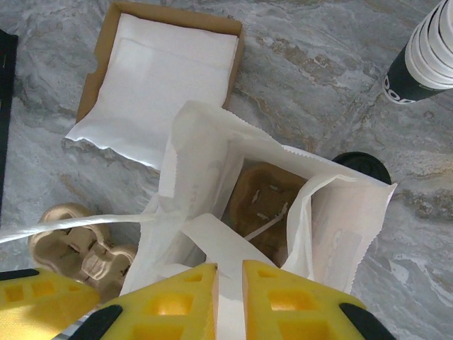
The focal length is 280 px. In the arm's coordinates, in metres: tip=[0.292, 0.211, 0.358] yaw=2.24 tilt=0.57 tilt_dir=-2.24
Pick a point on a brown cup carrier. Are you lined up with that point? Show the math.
Brown cup carrier: pixel (81, 254)
Spot straight below the gripper: (261, 216)
Error right in the image ≈ -0.289 m
Error up in the image ≈ -0.059 m
Image right, in the arm's axes = (cos(yaw), sin(yaw)) = (cos(2.24), sin(2.24)) = (-0.620, 0.784)
Image up, in the arm's axes = (-sin(yaw), cos(yaw)) = (-0.784, -0.620)
Move = error right · image right + error up · image up = -0.289 · (-0.620, 0.784) + (-0.059) · (-0.784, -0.620) = (0.225, -0.190) m
Target = tip + move = (0.292, 0.211) + (0.225, -0.190) = (0.517, 0.021) m
Length of the move = √(0.225² + (-0.190)²) = 0.294 m
Lined up (within 0.02 m)? 0.294 ≥ 0.02, so no
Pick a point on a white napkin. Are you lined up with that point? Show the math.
White napkin: pixel (164, 65)
Spot straight below the gripper: (261, 216)
Error right in the image ≈ -0.146 m
Error up in the image ≈ 0.241 m
Image right, in the arm's axes = (cos(yaw), sin(yaw)) = (cos(2.24), sin(2.24)) = (-0.620, 0.784)
Image up, in the arm's axes = (-sin(yaw), cos(yaw)) = (-0.784, -0.620)
Move = error right · image right + error up · image up = -0.146 · (-0.620, 0.784) + 0.241 · (-0.784, -0.620) = (-0.098, -0.264) m
Target = tip + move = (0.292, 0.211) + (-0.098, -0.264) = (0.194, -0.053) m
Length of the move = √((-0.098)² + (-0.264)²) = 0.282 m
Lined up (within 0.02 m)? 0.282 ≥ 0.02, so no
